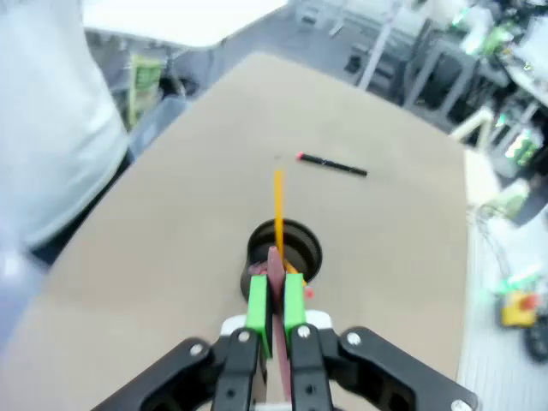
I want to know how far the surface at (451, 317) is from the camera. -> 42.3 centimetres
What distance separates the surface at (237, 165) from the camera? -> 51.6 centimetres
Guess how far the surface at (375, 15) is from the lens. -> 329.6 centimetres
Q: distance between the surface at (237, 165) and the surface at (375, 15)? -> 394.5 centimetres
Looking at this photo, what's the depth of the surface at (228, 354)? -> 9.9 centimetres
